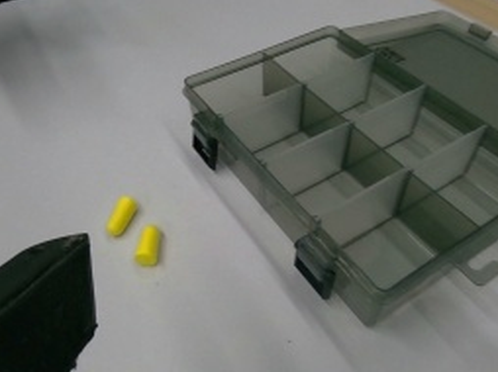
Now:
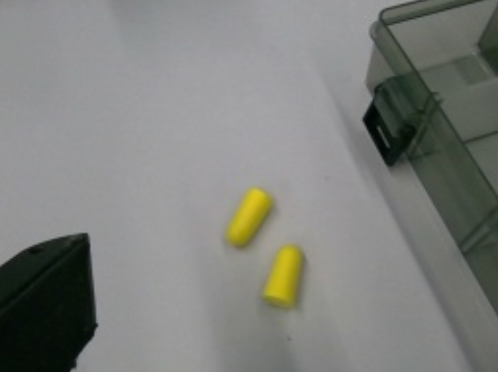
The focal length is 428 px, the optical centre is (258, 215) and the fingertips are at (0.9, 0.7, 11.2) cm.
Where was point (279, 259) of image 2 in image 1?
[143, 233]
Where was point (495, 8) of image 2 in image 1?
[262, 72]
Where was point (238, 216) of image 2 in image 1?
[113, 215]
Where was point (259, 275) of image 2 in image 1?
[132, 249]
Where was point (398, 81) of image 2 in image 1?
[202, 115]
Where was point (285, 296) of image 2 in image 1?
[148, 252]
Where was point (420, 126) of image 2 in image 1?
[218, 136]
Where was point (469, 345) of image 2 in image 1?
[274, 260]
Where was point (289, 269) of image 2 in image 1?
[151, 237]
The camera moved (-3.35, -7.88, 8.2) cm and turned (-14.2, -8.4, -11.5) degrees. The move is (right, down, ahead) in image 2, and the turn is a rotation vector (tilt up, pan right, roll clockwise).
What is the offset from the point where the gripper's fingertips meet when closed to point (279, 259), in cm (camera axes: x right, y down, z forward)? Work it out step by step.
Same point in image 1: (143, 233)
Lens distortion: small
With the camera's turn undone = (143, 233) rotated by (14.2, 8.4, 11.5) degrees = (215, 110)
Shift in y = 110 - 259 = -149 px
Pixels from centre = 110 - 215 = -105 px
Depth = (focal length * move down - pixels from centre * move ahead) / shift = (428 * (-7.88) - (-105) * 8.2) / (-149) = (-3372.64 - (-861)) / (-149) = -2511.64 / (-149) = 16.9 cm
Right of the camera = (x - centre x) * depth / focal length = (279 - 258) * 16.9 / 428 = 0.8 cm
Down from the camera = (y - centre y) * depth / focal length = (259 - 215) * 16.9 / 428 = 1.7 cm
Offset = (right, down, depth) - fingertips = (0.8, 1.7, 16.9) - (0.9, 0.7, 11.2) = (-0.1, 1.0, 5.7) cm
Is that point where the fingertips would close? no
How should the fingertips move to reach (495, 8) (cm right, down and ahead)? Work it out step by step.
Same point in image 1: (262, 72)
Lens distortion: small
With the camera's turn undone = (262, 72) rotated by (14.2, 8.4, 11.5) degrees = (374, -52)
Shift in x = 374 - 495 = -121 px
Pixels from centre = 374 - 258 = 116 px
Depth = (focal length * move right - pixels from centre * move ahead) / shift = (428 * (-3.35) - 116 * 8.2) / (-121) = (-1433.8 - 951.2) / (-121) = -2385 / (-121) = 19.7 cm
Right of the camera = (x - centre x) * depth / focal length = (495 - 258) * 19.7 / 428 = 10.9 cm
Down from the camera = (y - centre y) * depth / focal length = (8 - 215) * 19.7 / 428 = -9.5 cm
Offset = (right, down, depth) - fingertips = (10.9, -9.5, 19.7) - (0.9, 0.7, 11.2) = (10.0, -10.2, 8.5) cm
Is that point where the fingertips would close? no
